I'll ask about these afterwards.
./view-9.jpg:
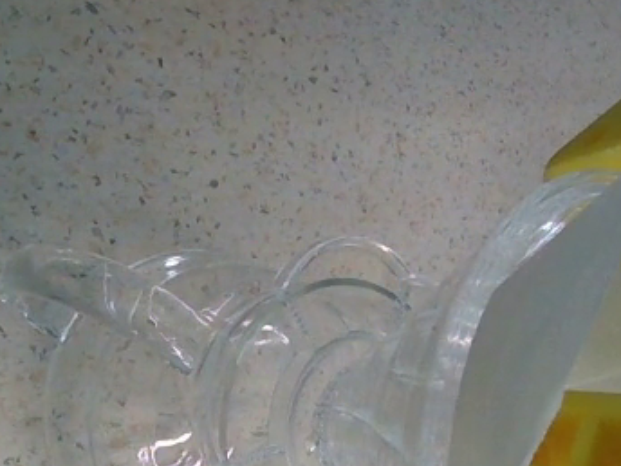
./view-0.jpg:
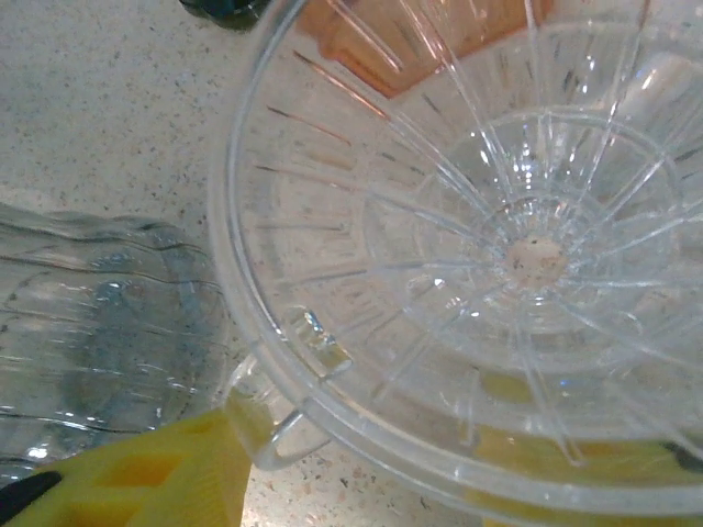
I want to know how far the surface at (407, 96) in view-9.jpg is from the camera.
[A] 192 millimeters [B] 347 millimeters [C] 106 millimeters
B

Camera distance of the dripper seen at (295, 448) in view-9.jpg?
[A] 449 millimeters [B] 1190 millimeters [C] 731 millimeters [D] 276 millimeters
D

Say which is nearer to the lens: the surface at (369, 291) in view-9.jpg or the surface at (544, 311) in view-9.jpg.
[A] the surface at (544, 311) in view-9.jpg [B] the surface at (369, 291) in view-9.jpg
A

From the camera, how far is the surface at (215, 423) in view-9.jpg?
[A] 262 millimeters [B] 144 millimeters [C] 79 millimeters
A

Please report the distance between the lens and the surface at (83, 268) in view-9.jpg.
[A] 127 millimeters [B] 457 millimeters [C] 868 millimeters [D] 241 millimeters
D

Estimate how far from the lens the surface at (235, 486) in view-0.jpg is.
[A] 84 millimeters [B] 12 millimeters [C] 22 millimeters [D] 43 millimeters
A

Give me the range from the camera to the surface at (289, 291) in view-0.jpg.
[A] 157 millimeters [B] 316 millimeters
A

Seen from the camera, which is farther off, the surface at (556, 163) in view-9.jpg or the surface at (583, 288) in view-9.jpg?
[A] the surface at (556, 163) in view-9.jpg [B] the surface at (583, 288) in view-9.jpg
A

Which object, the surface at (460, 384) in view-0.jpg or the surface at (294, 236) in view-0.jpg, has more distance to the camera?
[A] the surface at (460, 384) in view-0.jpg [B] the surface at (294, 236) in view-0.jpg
B

